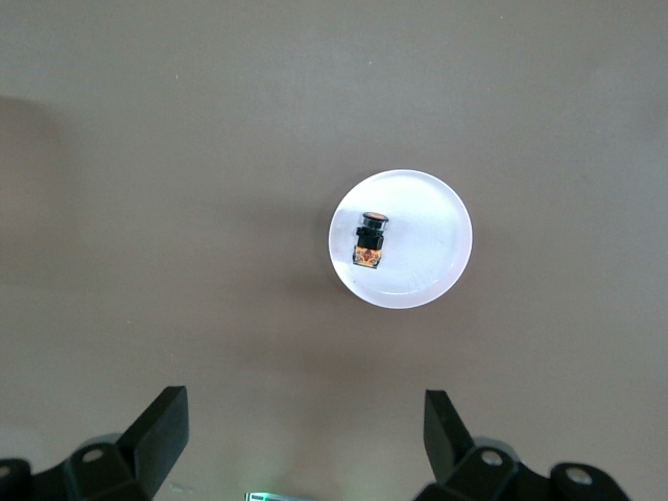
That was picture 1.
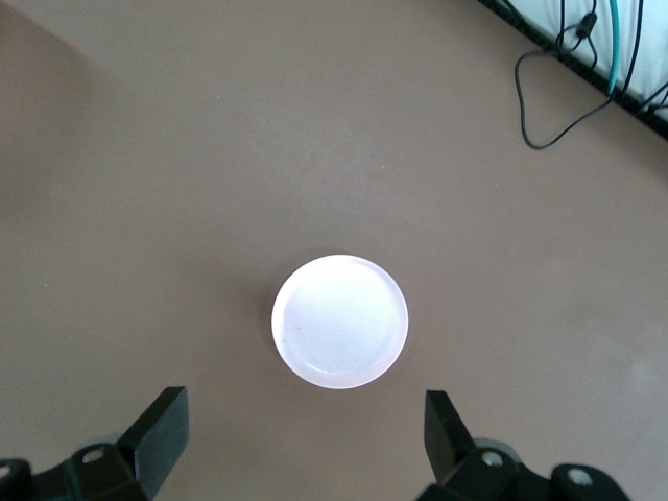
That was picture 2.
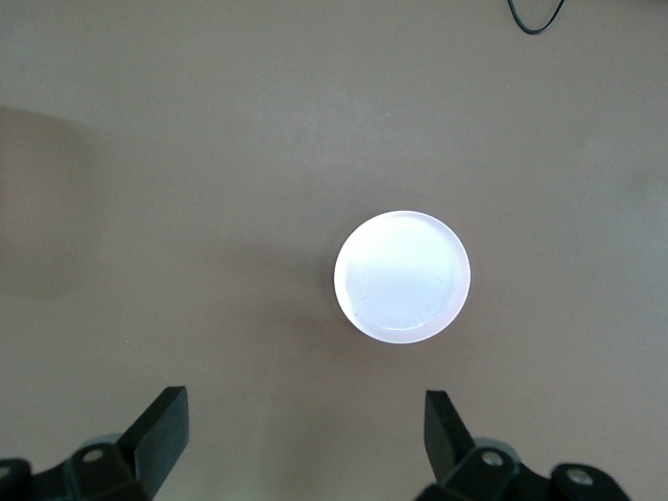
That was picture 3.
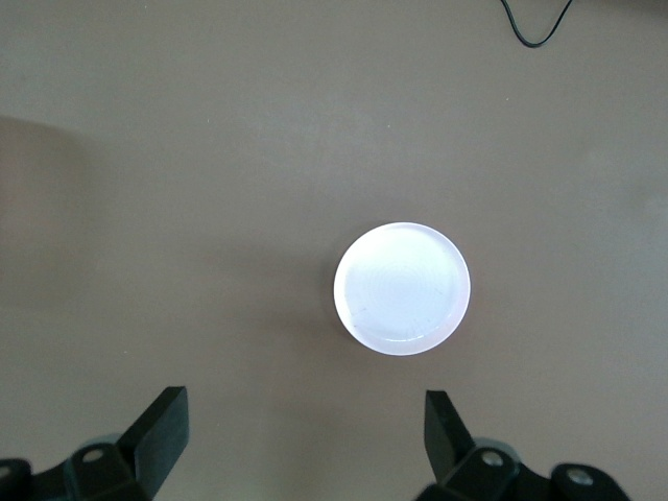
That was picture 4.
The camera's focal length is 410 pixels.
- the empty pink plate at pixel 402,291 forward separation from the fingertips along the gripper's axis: 15.7 in
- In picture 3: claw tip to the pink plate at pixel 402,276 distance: 16.4 in
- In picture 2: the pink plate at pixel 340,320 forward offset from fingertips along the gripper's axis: 15.5 in
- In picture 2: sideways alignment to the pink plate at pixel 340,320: right: 0.8 in
